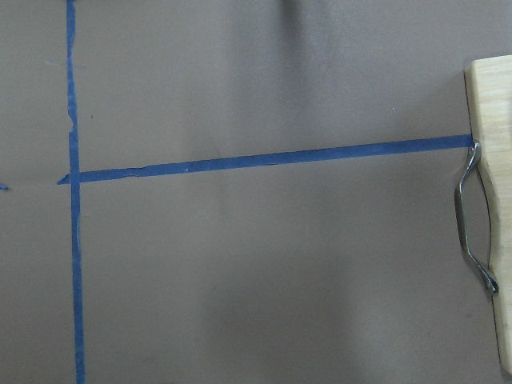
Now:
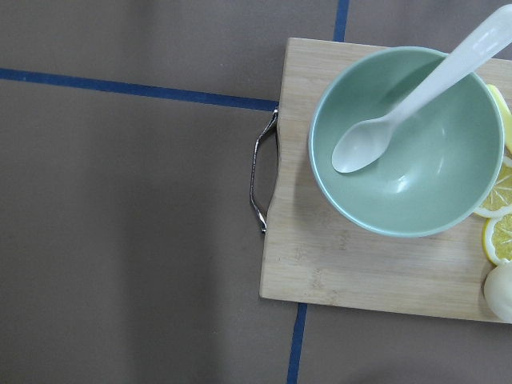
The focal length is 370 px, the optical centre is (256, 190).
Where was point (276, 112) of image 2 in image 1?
[477, 146]
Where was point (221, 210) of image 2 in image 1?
[429, 273]
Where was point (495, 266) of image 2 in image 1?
out of view
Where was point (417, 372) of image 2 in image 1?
out of view
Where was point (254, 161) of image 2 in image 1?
[462, 208]
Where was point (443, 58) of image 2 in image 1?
out of view
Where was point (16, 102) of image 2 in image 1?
[181, 194]
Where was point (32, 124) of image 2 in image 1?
[201, 214]
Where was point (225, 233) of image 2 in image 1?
[440, 300]
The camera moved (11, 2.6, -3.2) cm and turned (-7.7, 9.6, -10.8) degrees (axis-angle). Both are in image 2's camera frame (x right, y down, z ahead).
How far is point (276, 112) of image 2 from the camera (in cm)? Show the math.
In image 1: (477, 146)
Lens distortion: small
With the camera's turn undone = (477, 146) rotated by (7.7, -9.6, 10.8) degrees = (411, 135)
Parallax in x = 411 - 276 = 135 px
Pixels from centre = 411 - 256 = 155 px
Depth = (focal length · move right - pixels from centre · move ahead) / parallax = (370 · 11 - 155 · (-3.2)) / 135 = (4070 - (-496)) / 135 = 4566 / 135 = 33.8 cm
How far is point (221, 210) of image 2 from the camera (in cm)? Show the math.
In image 1: (429, 273)
Lens distortion: small
With the camera's turn undone = (429, 273) rotated by (7.7, -9.6, 10.8) degrees = (343, 242)
Parallax in x = 343 - 221 = 122 px
Pixels from centre = 343 - 256 = 87 px
Depth = (focal length · move right - pixels from centre · move ahead) / parallax = (370 · 11 - 87 · (-3.2)) / 122 = (4070 - (-278.4)) / 122 = 4348.4 / 122 = 35.6 cm
